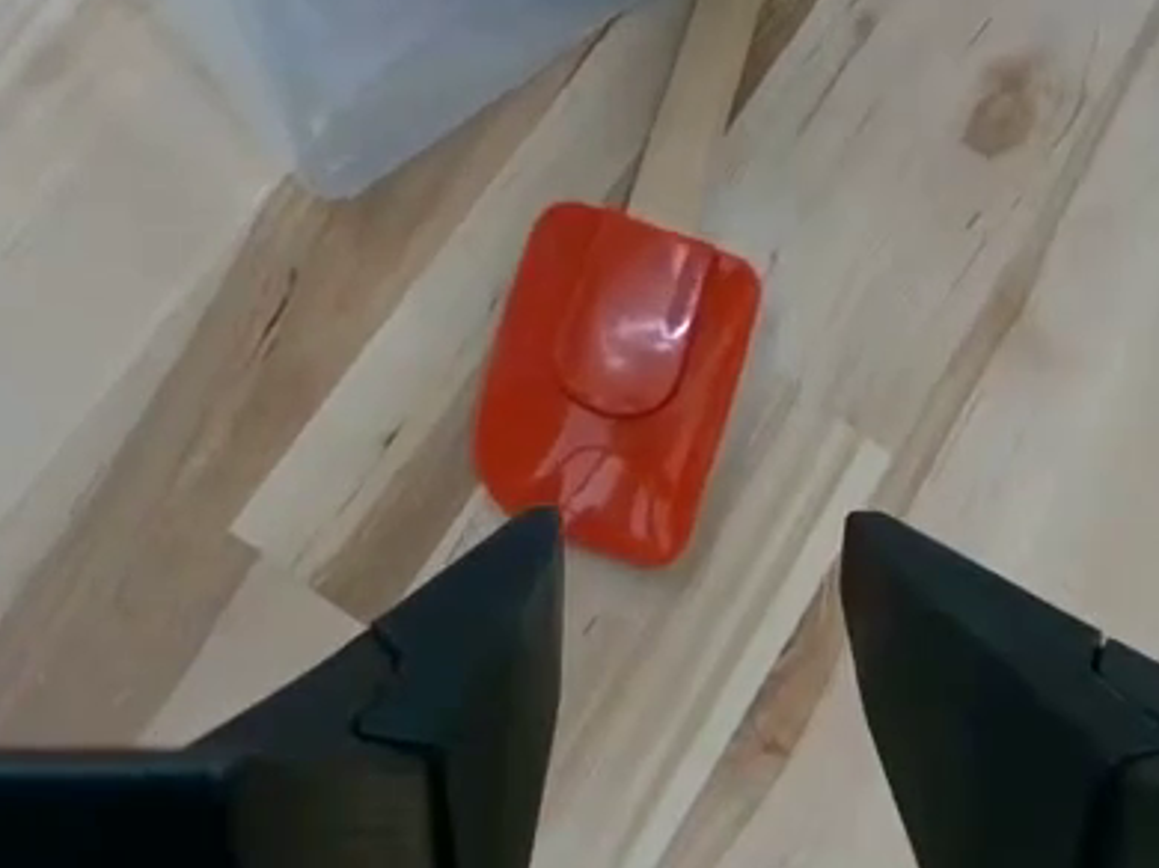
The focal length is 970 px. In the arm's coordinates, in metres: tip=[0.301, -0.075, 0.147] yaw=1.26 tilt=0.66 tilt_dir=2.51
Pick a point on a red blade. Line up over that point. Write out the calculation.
Red blade: at (619, 384)
Where the gripper would land: (525, 616)
Gap right in the picture ~ 0.021 m
Gap up in the picture ~ 0.056 m
Picture right, in the arm's axes = (cos(yaw), sin(yaw)) = (cos(1.26), sin(1.26)) = (0.306, 0.952)
Picture up, in the arm's axes = (-sin(yaw), cos(yaw)) = (-0.952, 0.306)
Move = gap right * picture right + gap up * picture up = 0.021 * (0.306, 0.952) + 0.056 * (-0.952, 0.306) = (-0.047, 0.037) m
Target = tip + move = (0.301, -0.075) + (-0.047, 0.037) = (0.254, -0.038) m
Distance to move = sqrt((-0.047)**2 + 0.037**2) = 0.060 m
Lined up already (within 0.02 m)? 0.060 >= 0.02, so no
